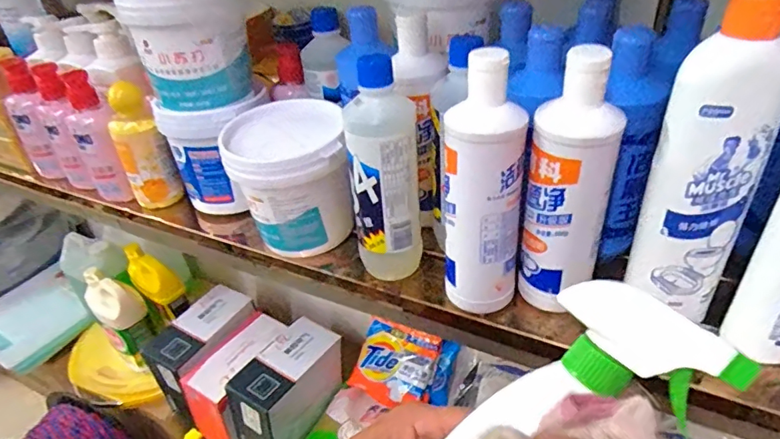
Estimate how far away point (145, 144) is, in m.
0.585
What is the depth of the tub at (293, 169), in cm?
53.7
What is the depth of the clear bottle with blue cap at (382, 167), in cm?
45.4
